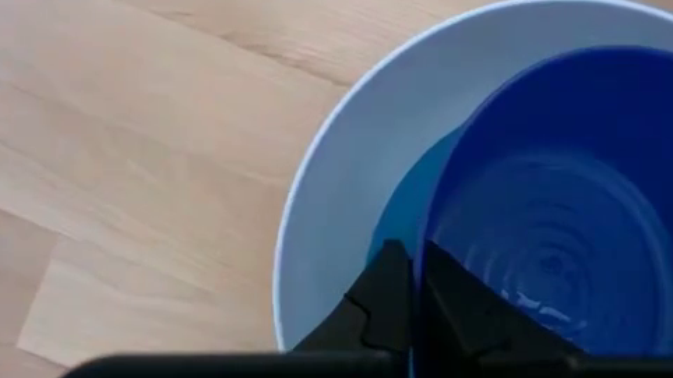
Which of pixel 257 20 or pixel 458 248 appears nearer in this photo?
pixel 458 248

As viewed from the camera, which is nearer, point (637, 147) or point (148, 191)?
point (637, 147)

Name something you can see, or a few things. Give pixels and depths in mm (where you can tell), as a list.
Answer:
- blue bowl (623,201): 133 mm
- white bowl (345,145)

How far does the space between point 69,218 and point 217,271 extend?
0.06 metres

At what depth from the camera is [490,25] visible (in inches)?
4.97

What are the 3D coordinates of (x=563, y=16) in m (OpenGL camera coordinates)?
(0.065, 0.050, -0.125)

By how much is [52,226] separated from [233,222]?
0.07m

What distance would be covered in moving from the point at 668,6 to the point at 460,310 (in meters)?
0.18

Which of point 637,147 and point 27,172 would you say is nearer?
point 637,147

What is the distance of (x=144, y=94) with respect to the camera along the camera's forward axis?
17.9 centimetres

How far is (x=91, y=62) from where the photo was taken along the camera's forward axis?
7.10 inches

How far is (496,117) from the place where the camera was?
115 mm

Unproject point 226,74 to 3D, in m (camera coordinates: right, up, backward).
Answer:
(-0.042, 0.044, -0.178)

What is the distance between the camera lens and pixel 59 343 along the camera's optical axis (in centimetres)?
17.9

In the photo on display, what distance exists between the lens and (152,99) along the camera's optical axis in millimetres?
179

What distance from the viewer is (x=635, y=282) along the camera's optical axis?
13.3 cm

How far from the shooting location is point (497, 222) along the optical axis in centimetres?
13.3

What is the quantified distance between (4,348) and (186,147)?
0.335 feet
